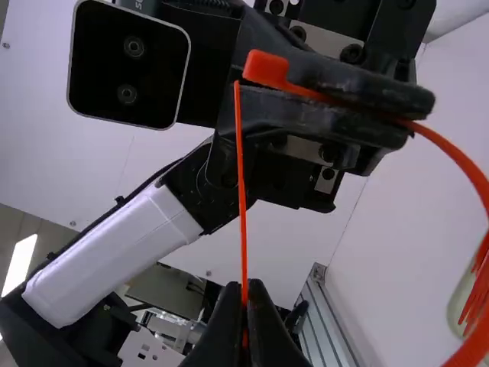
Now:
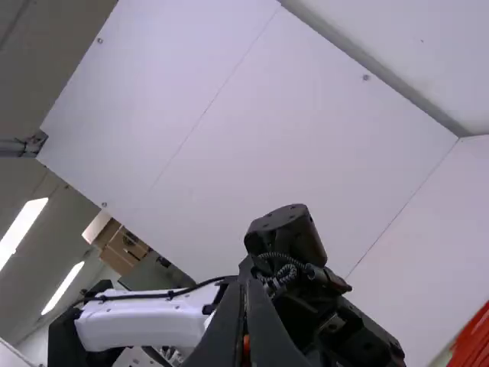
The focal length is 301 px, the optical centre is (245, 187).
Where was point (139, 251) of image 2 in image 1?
hidden
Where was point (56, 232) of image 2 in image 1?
hidden
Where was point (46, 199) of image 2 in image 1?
[35, 235]
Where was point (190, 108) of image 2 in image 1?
hidden
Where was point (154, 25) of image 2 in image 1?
[61, 11]
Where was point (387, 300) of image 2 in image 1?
[393, 237]
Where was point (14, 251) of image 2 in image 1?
hidden
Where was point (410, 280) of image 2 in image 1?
[412, 208]
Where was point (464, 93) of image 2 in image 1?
out of view
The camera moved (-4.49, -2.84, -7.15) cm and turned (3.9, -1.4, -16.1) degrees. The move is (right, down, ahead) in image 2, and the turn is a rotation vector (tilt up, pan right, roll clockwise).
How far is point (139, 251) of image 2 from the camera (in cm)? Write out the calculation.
Match in image 1: hidden, so can't triangulate
Depth ≈ 267.6 cm
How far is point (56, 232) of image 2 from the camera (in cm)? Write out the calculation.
Match in image 1: hidden, so can't triangulate
Depth ≈ 322.7 cm
